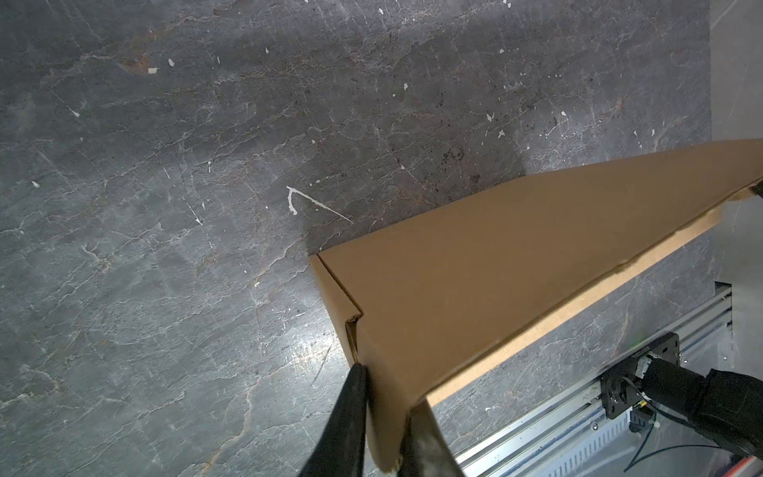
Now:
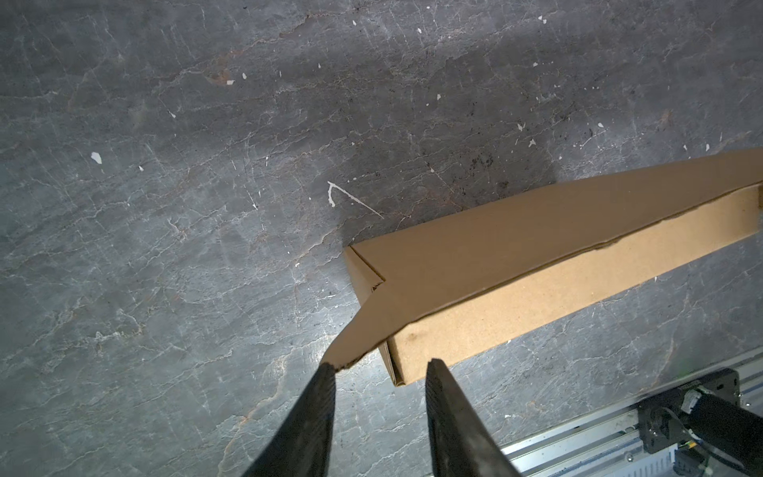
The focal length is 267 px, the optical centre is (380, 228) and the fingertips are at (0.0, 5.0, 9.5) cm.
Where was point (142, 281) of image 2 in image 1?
[53, 327]
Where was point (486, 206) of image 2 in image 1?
[460, 203]
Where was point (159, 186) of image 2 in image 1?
[65, 205]
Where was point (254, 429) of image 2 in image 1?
[219, 474]
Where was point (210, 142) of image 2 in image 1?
[132, 147]
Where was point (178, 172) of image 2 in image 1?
[90, 186]
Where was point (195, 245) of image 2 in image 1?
[123, 274]
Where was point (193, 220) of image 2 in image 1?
[118, 245]
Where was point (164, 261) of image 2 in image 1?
[82, 298]
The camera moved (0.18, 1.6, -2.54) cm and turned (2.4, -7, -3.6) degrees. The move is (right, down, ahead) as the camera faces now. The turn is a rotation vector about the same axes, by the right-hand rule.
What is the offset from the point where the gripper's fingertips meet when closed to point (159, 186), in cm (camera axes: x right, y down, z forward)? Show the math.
Same point in image 1: (65, 205)
Lens distortion: small
With the camera's turn undone = (65, 205) rotated by (-2.4, 7, 3.6) degrees = (136, 202)
Parallax in x = 136 - 159 = -23 px
Pixels from centre = 136 - 380 = -244 px
Depth = (focal length * move right - pixels from centre * move ahead) / parallax = (267 * 0.18 - (-244) * (-2.54)) / (-23) = (48.06 - 619.76) / (-23) = -571.7 / (-23) = 24.9 cm
Right of the camera: about -20.7 cm
Down from the camera: about -3.7 cm
Offset = (right, down, depth) - fingertips = (-20.7, -3.7, 24.9) - (0.0, 5.0, 9.5) = (-20.7, -8.7, 15.4) cm
If I closed now, would that point be between the fingertips? no
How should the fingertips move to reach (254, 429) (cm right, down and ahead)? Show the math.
Same point in image 1: (219, 474)
Lens distortion: small
With the camera's turn undone = (219, 474) rotated by (-2.4, 7, 3.6) degrees = (241, 468)
Parallax in y = 468 - 429 = 39 px
Pixels from centre = 468 - 228 = 240 px
Depth = (focal length * move down - pixels from centre * move ahead) / parallax = (267 * 1.6 - 240 * (-2.54)) / 39 = (427.2 - (-609.6)) / 39 = 1036.8 / 39 = 26.6 cm
Right of the camera: about -12.7 cm
Down from the camera: about 18.7 cm
Offset = (right, down, depth) - fingertips = (-12.7, 18.7, 26.6) - (0.0, 5.0, 9.5) = (-12.7, 13.7, 17.1) cm
If I closed now, would that point be between the fingertips? no
